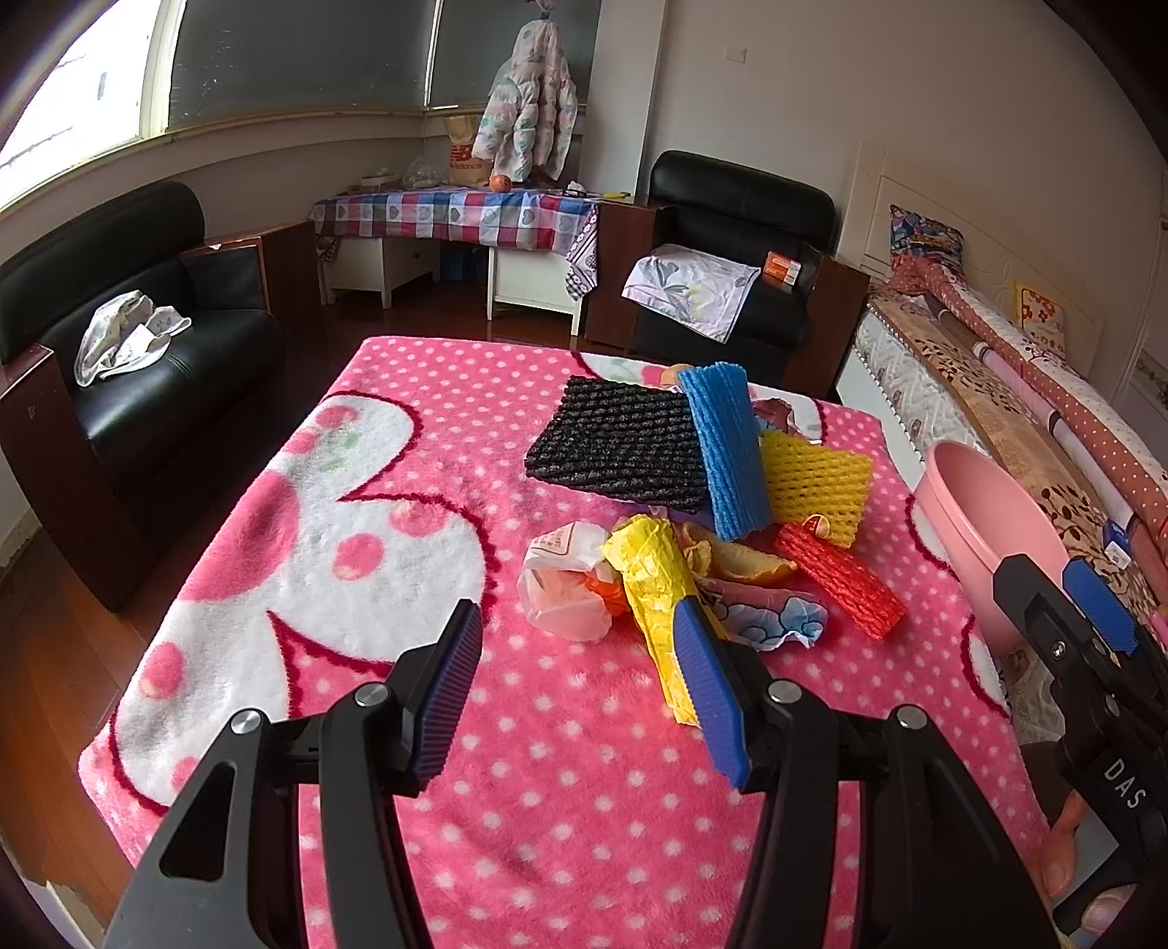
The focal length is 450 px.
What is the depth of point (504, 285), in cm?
162.5
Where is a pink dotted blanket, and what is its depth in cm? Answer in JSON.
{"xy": [577, 818], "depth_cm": 14.4}
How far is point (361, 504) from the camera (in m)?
0.25
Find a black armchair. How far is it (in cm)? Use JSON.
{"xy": [736, 212], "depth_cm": 153.4}
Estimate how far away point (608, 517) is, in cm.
27.2
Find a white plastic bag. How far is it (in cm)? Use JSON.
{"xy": [557, 604], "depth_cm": 18.9}
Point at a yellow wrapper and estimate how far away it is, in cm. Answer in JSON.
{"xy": [647, 555], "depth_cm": 18.1}
